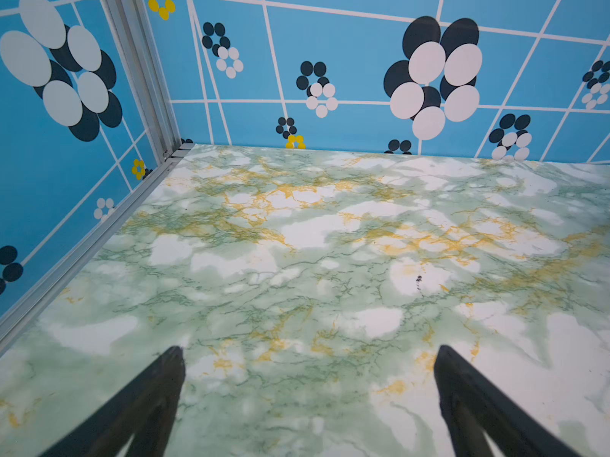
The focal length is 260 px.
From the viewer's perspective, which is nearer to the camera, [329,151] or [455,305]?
[455,305]

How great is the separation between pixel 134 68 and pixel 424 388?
1.643 ft

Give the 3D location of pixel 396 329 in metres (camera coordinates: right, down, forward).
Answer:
(0.074, 0.076, 0.212)

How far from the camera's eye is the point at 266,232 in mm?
290

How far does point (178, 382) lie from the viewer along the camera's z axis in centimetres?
9.7

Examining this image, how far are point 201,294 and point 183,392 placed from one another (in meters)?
0.073

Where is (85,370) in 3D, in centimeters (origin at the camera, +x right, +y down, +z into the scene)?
(-15.7, 9.4, 18.8)

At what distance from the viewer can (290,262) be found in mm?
261

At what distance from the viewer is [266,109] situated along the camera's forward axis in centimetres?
43.5

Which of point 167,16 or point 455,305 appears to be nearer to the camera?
point 455,305

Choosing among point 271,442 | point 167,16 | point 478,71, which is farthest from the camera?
point 478,71

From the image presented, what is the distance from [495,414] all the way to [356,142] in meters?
0.448

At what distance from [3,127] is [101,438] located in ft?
1.038

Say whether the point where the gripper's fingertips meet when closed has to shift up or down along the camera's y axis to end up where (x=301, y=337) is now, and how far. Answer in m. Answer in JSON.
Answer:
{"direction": "down", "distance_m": 0.034}

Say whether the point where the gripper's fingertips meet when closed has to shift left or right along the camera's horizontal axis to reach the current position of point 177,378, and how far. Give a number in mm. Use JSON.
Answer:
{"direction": "left", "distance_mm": 46}

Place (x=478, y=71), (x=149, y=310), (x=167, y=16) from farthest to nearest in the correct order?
1. (x=478, y=71)
2. (x=167, y=16)
3. (x=149, y=310)

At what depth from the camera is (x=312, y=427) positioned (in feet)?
0.548

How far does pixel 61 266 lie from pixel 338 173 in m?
0.355

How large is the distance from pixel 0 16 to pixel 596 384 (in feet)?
1.809

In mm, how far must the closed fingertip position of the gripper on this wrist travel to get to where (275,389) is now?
104

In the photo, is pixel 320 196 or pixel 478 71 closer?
pixel 320 196

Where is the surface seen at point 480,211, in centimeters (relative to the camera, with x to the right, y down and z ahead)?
(22.2, -2.1, 32.3)

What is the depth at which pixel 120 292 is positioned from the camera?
9.20 inches

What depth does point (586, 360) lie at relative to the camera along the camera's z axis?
0.643ft

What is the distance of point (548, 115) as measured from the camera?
430mm

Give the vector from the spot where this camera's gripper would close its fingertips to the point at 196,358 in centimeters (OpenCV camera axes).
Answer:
(-7.9, 4.4, 9.8)

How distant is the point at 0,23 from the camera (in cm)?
21.9
